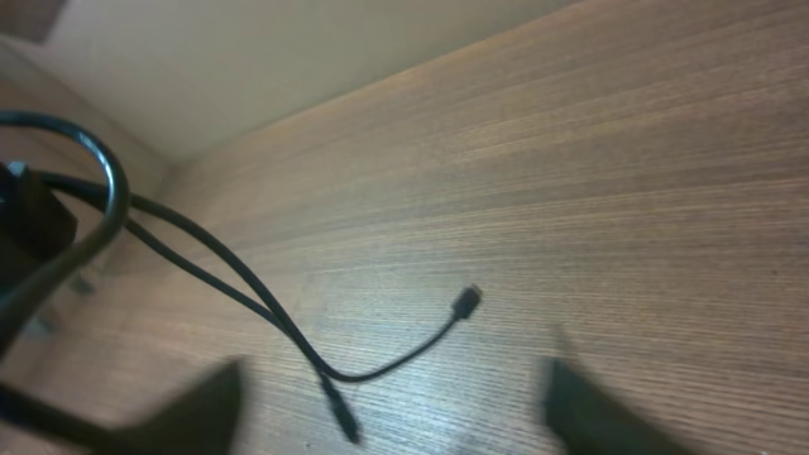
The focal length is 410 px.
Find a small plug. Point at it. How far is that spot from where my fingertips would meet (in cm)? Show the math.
Where the fingertips would meet: at (399, 377), depth ≈ 9.5 cm
Small plug: at (464, 305), depth ≈ 27.2 cm
Ahead = object depth - fingertip depth = 27.2 - 9.5 = 17.7 cm
Right of the fingertips ≈ 4.3 cm
Down from the fingertips ≈ 1.7 cm
Total distance = sqrt(ahead^2 + right^2 + down^2) = sqrt(17.7^2 + 4.3^2 + 1.7^2) = 18.3 cm
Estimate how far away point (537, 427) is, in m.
0.21
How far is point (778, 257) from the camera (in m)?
0.19
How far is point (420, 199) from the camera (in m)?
0.36
